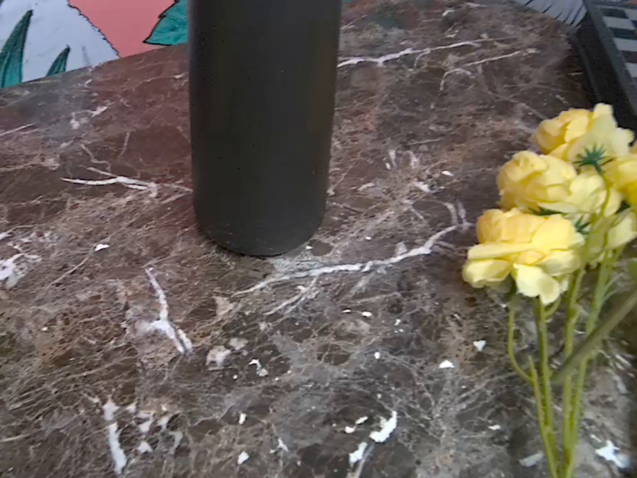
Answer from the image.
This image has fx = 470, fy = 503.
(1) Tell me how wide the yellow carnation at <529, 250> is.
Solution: 0.060 m
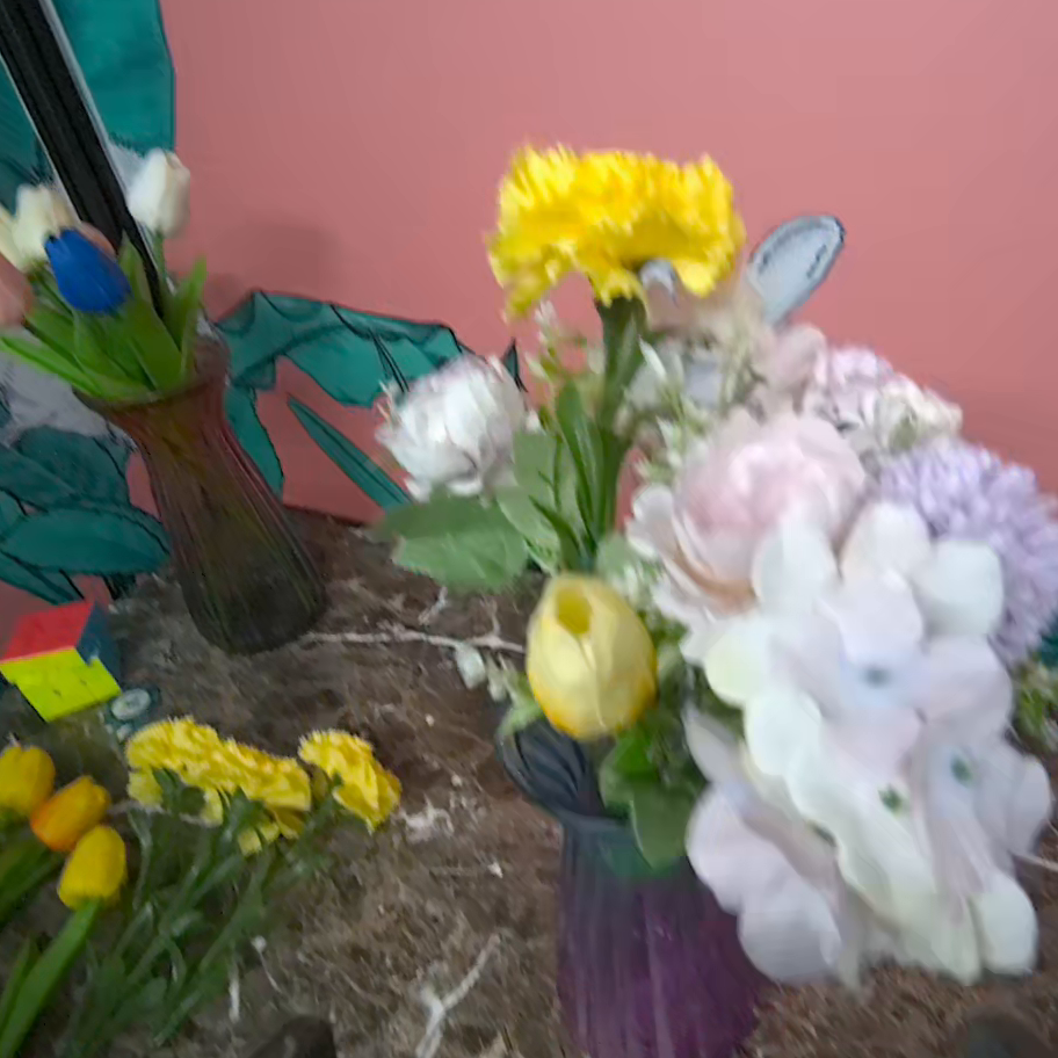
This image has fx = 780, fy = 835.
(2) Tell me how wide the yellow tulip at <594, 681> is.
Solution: 0.031 m
